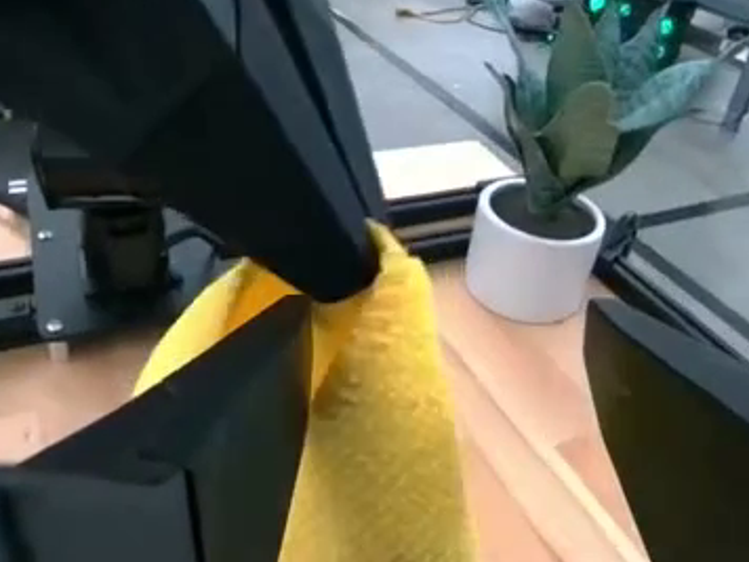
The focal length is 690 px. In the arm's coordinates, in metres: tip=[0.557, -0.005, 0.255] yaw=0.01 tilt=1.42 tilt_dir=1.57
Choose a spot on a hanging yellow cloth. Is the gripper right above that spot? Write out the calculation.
Hanging yellow cloth: pixel (369, 409)
Where the gripper would land: (441, 334)
Error right in the image ≈ -0.011 m
Error up in the image ≈ -0.013 m
Image right, in the arm's axes = (cos(yaw), sin(yaw)) = (cos(0.01), sin(0.01)) = (1.000, 0.010)
Image up, in the arm's axes = (-sin(yaw), cos(yaw)) = (-0.010, 1.000)
Move = error right · image right + error up · image up = -0.011 · (1.000, 0.010) + (-0.013) · (-0.010, 1.000) = (-0.011, -0.013) m
Goal = tip + move = (0.557, -0.005) + (-0.011, -0.013) = (0.546, -0.018) m
Length of the move = √((-0.011)² + (-0.013)²) = 0.017 m
Lined up (within 0.02 m)? 0.017 < 0.02, so yes
